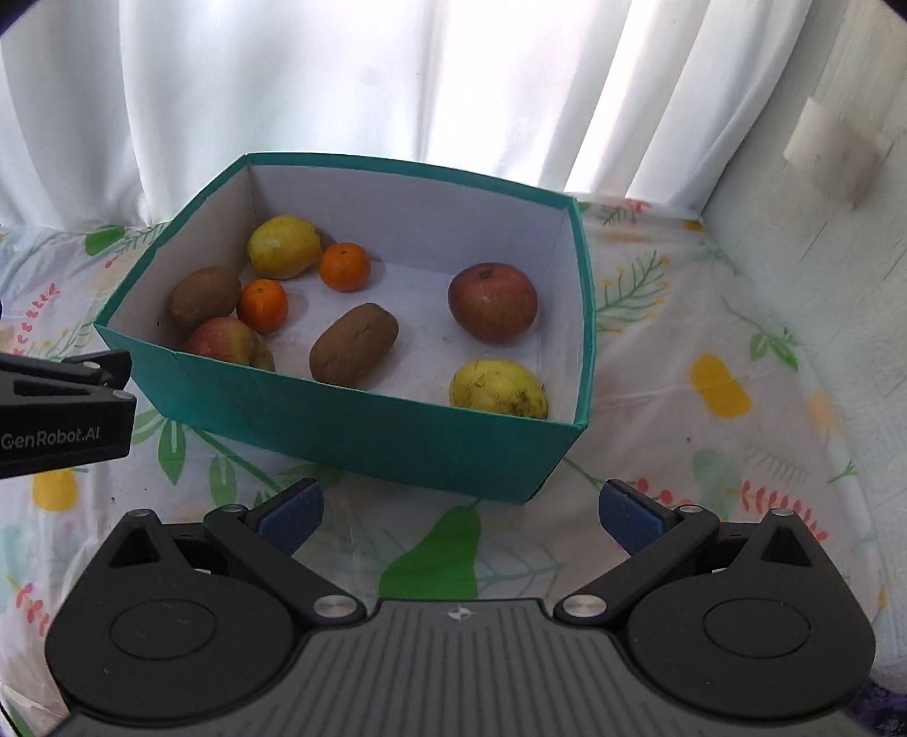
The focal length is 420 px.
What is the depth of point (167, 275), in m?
0.243
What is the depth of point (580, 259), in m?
0.261
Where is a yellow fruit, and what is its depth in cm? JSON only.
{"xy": [284, 244], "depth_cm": 31.7}
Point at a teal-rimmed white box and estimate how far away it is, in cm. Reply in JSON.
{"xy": [423, 221], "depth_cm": 33.5}
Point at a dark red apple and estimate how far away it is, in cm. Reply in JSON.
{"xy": [492, 300], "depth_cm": 30.2}
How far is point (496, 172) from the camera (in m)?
0.447
